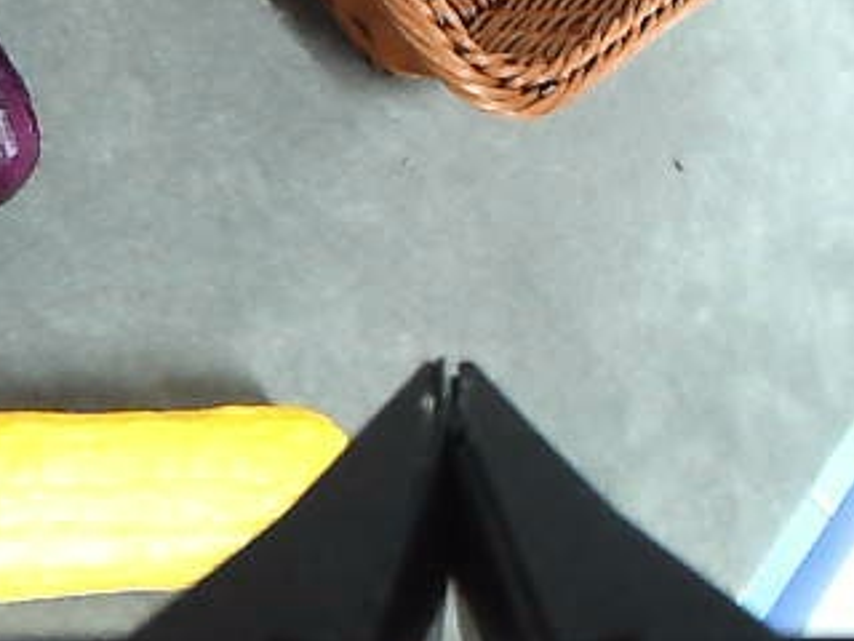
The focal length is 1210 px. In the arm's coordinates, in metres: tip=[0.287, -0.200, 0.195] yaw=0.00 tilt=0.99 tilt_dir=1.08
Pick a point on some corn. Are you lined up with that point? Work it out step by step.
Corn: at (41, 503)
Spot straight below the gripper: (12, 576)
Gap right in the image ≈ 0.002 m
Gap up in the image ≈ 0.014 m
Image right, in the arm's axes = (cos(yaw), sin(yaw)) = (cos(0.00), sin(0.00)) = (1.000, 0.000)
Image up, in the arm's axes = (-sin(yaw), cos(yaw)) = (0.000, 1.000)
Move = gap right × image right + gap up × image up = 0.002 × (1.000, 0.000) + 0.014 × (0.000, 1.000) = (0.002, 0.014) m
Goal = tip + move = (0.287, -0.200) + (0.002, 0.014) = (0.289, -0.186) m
Distance to move = √(0.002² + 0.014²) = 0.014 m
Lined up (within 0.02 m)? 0.014 < 0.02, so yes
